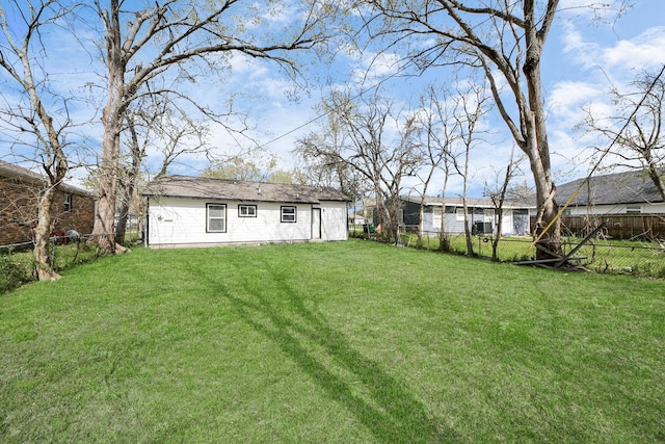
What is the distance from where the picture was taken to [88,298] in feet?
17.2

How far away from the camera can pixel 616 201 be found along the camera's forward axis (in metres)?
21.0

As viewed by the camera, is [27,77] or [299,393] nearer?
[299,393]

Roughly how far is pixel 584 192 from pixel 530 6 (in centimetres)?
2315

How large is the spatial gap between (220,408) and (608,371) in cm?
391

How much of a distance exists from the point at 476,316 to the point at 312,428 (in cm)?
342

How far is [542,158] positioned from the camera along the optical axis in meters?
9.05

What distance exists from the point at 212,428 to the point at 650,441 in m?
3.26

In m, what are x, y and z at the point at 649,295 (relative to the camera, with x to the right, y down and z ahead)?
(6.03, 1.40, 5.56)

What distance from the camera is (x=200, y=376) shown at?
2951 mm

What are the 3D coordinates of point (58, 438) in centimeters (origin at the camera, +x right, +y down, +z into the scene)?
(-202, 160, 216)

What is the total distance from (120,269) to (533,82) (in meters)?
12.7

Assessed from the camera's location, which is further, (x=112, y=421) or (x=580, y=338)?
(x=580, y=338)

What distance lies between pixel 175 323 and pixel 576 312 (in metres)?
6.30

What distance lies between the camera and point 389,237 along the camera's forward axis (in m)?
17.5

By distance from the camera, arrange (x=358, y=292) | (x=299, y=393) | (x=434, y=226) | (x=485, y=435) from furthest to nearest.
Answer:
(x=434, y=226), (x=358, y=292), (x=299, y=393), (x=485, y=435)

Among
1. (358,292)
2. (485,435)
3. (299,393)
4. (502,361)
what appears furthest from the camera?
(358,292)

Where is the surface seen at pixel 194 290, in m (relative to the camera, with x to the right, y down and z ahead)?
(-2.74, 1.36, 5.82)

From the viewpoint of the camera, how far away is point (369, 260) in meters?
10.1

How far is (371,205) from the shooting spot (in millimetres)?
28547

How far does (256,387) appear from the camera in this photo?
2777 mm

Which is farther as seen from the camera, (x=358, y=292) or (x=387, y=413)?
(x=358, y=292)

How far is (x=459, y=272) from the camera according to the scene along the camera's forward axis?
26.3ft
